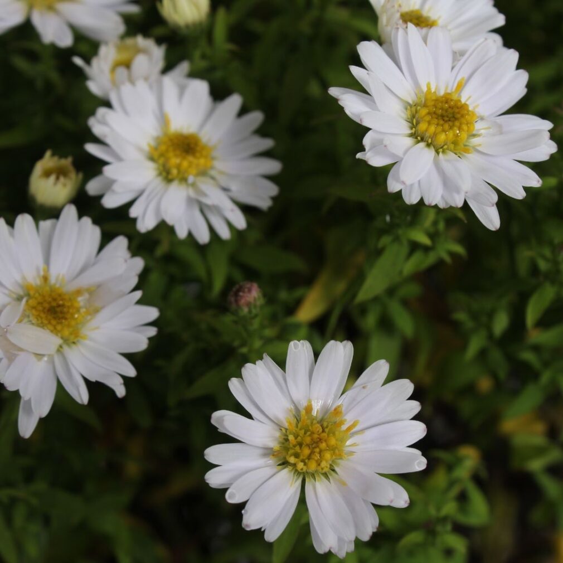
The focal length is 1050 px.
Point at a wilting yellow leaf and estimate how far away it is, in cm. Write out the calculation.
Location: (329, 286)
Edge pixels: (299, 320), (362, 250)
Apparent span = sqrt((362 - 299)^2 + (320 - 250)^2) = 94 px
Actual span ≈ 1.7 cm
Distance = focal length * actual span / apparent span = 1050 * 1.7 / 94 = 19.0 cm
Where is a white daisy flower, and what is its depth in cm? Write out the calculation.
Location: (447, 121)
Edge pixels: (359, 52), (537, 185)
Apparent span = sqrt((537 - 359)^2 + (185 - 52)^2) = 222 px
Actual span ≈ 3.2 cm
Distance = focal length * actual span / apparent span = 1050 * 3.2 / 222 = 15.1 cm
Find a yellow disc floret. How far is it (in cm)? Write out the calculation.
Location: (314, 440)
Edge pixels: (276, 458), (357, 421)
Apparent span = sqrt((357 - 276)^2 + (458 - 421)^2) = 89 px
Actual span ≈ 1.2 cm
Distance = focal length * actual span / apparent span = 1050 * 1.2 / 89 = 14.2 cm
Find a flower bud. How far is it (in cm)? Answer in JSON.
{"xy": [54, 181], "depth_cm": 16.1}
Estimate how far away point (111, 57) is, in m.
0.169
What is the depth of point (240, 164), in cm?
17.3
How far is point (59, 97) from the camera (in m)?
0.194
